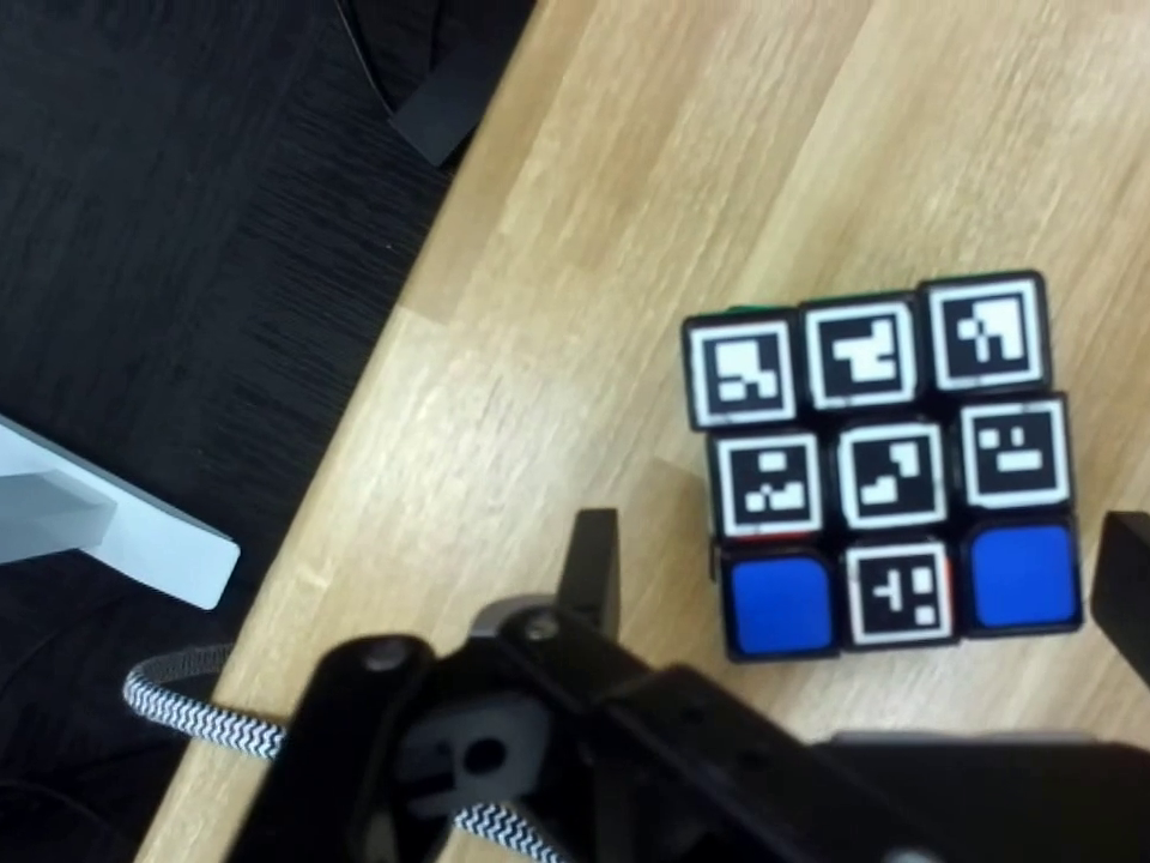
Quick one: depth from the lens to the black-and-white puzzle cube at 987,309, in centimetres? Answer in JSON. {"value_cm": 12.9}
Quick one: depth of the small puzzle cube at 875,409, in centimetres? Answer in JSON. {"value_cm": 13.4}
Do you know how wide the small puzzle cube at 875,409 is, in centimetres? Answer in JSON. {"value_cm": 5.4}
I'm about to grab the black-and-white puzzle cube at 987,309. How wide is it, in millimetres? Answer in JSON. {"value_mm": 17}
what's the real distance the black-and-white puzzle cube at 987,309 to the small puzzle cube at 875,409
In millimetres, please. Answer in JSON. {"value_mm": 22}
